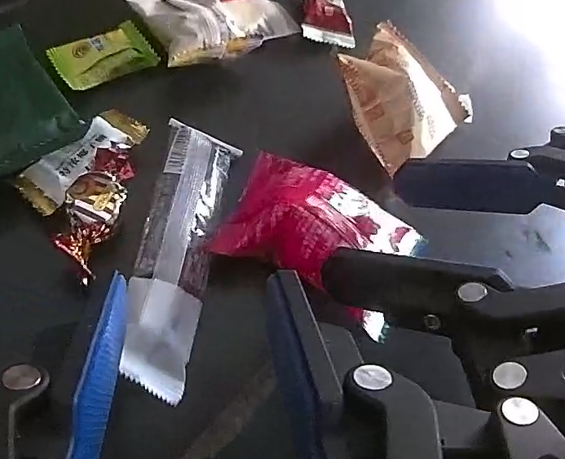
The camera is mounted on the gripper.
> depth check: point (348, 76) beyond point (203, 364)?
Yes.
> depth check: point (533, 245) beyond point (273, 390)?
Yes.
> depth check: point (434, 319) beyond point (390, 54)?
No.
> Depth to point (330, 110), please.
Roughly 24.2 centimeters.
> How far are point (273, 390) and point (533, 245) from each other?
Roughly 15.3 centimeters.
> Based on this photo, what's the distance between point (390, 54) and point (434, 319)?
Roughly 14.5 centimeters.
